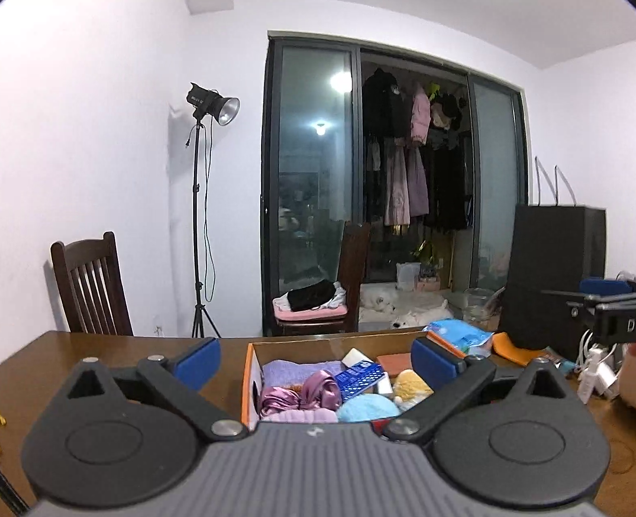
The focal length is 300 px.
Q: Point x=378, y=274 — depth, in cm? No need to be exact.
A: 381 centimeters
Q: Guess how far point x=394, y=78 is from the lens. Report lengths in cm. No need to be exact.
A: 243 centimeters
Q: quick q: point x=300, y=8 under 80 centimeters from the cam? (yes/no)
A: no
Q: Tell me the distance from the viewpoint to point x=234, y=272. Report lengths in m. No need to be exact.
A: 1.85 meters
